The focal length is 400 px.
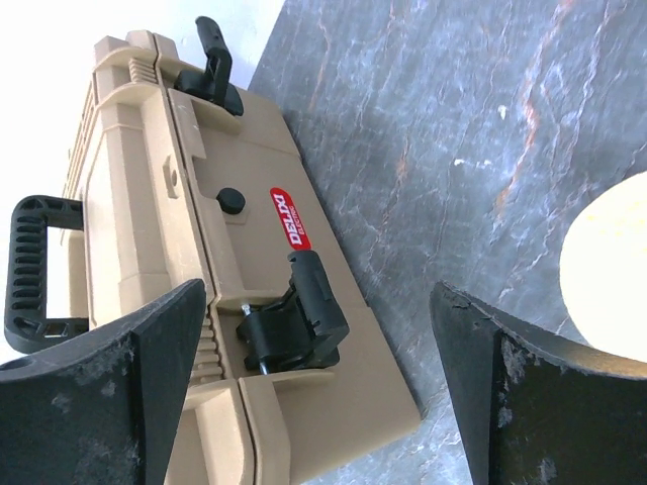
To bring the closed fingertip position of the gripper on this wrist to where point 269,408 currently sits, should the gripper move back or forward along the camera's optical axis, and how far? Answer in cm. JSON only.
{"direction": "forward", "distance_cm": 5.8}

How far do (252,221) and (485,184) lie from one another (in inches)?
7.25

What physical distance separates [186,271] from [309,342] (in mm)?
88

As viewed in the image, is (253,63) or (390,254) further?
(253,63)

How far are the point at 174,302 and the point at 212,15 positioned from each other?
54.4cm

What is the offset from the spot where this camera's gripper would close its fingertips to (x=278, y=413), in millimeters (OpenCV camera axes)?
(-21, 72, 60)

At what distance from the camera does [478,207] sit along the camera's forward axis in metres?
0.299

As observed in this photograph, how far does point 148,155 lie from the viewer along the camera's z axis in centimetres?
30.7

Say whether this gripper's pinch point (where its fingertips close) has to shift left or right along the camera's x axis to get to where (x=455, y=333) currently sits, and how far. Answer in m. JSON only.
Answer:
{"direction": "right", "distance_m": 0.044}

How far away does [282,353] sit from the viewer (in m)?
0.233

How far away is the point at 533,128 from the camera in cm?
27.3

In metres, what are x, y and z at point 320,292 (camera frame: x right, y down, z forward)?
(0.000, 0.026, 0.211)

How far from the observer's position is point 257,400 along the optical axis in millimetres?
205

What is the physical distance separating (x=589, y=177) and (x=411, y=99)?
0.543 ft

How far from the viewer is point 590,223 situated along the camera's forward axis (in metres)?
0.209

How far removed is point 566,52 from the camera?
0.854ft

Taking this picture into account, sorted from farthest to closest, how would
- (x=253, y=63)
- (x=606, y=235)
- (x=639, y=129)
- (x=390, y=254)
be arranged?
(x=253, y=63)
(x=390, y=254)
(x=639, y=129)
(x=606, y=235)

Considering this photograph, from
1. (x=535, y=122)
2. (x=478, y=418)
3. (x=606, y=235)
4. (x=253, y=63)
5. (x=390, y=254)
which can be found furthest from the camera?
(x=253, y=63)

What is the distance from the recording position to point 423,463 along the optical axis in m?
0.317

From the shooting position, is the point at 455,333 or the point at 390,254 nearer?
the point at 455,333

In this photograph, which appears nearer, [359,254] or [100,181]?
[100,181]

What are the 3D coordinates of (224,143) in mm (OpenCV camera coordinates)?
(-89, -92, 365)

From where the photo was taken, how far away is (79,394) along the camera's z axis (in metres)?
0.073

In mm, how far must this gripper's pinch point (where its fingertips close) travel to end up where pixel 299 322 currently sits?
103

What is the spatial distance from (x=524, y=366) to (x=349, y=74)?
0.397 metres

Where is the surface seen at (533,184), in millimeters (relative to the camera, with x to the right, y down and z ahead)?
(145, -41, 270)
